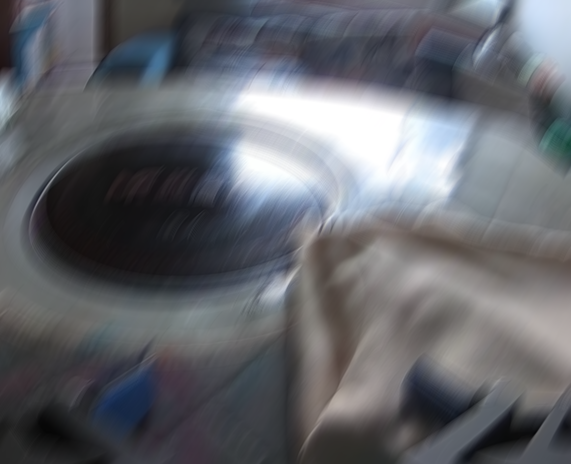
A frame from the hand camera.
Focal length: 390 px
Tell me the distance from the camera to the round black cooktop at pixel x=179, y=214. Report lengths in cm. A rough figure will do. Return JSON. {"estimate_cm": 26}
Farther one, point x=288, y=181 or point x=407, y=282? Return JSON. {"estimate": "point x=288, y=181"}
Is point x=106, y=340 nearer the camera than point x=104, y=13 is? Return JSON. {"estimate": true}
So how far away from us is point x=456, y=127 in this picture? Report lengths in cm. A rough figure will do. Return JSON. {"estimate_cm": 55}
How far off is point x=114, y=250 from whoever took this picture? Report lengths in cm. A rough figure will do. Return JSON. {"estimate_cm": 22}
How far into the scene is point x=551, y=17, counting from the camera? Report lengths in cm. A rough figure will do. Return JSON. {"estimate_cm": 202}
